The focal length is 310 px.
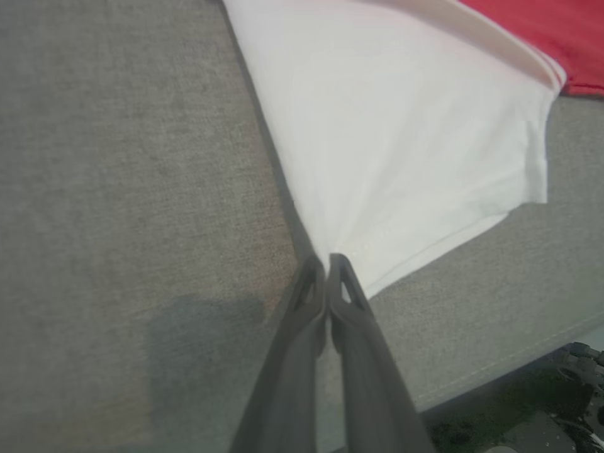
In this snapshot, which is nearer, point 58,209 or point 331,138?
point 58,209

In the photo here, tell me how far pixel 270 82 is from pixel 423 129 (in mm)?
66

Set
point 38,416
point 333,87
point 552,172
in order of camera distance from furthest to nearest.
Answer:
point 552,172 > point 333,87 > point 38,416

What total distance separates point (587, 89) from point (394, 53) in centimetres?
12.0

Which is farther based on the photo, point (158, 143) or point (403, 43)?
point (403, 43)

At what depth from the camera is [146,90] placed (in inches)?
4.26

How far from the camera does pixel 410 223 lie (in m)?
0.127

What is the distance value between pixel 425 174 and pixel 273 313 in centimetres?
8.5

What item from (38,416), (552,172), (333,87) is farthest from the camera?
(552,172)

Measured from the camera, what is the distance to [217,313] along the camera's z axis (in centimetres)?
10.7

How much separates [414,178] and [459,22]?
0.254ft

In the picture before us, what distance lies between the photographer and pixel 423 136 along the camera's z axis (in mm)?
131

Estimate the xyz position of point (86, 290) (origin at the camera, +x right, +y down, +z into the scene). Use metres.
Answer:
(-0.066, 0.020, 0.099)

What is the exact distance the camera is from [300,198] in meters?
0.115

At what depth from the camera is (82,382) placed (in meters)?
0.097

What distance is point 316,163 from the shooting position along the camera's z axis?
0.120 m

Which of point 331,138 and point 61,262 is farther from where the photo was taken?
point 331,138

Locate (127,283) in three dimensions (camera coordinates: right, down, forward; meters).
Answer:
(-0.055, 0.018, 0.101)

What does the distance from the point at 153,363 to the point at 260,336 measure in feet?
0.114

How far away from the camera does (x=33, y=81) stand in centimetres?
10.2

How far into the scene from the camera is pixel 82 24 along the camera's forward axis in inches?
4.22

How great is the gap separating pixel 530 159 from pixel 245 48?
0.459ft

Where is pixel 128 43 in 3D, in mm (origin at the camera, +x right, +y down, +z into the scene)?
(-58, -61, 109)
